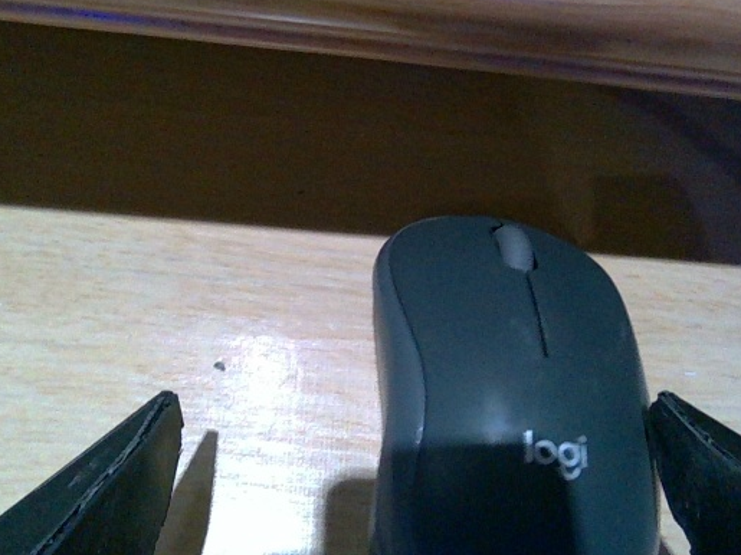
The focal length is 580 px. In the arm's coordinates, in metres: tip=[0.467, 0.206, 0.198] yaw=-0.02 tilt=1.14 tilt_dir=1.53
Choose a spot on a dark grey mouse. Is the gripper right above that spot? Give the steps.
Dark grey mouse: at (512, 410)
Where the gripper would land: (406, 421)
Gap right in the picture ~ 0.018 m
Gap up in the picture ~ 0.001 m
Picture right, in the arm's axes = (cos(yaw), sin(yaw)) = (cos(-0.02), sin(-0.02)) = (1.000, -0.020)
Picture up, in the arm's axes = (-sin(yaw), cos(yaw)) = (0.020, 1.000)
Move = gap right * picture right + gap up * picture up = 0.018 * (1.000, -0.020) + 0.001 * (0.020, 1.000) = (0.018, 0.001) m
Target = tip + move = (0.467, 0.206) + (0.018, 0.001) = (0.485, 0.207) m
Length of the move = sqrt(0.018**2 + 0.001**2) = 0.018 m
Lined up (within 0.02 m)? 0.018 < 0.02, so yes
